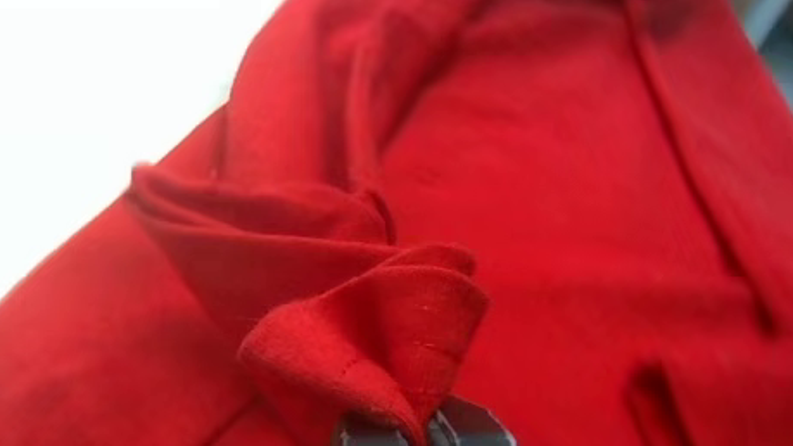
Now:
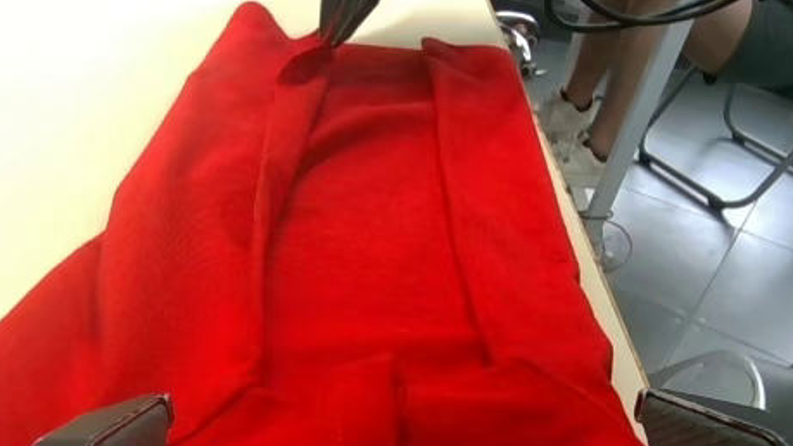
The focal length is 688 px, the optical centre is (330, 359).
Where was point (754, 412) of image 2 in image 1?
on the gripper
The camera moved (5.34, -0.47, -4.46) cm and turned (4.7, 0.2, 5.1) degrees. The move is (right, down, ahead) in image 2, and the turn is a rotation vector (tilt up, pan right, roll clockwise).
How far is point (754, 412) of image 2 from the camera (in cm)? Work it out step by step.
In image 1: it moves with the camera, so can't triangulate
Depth ≈ 8.0 cm
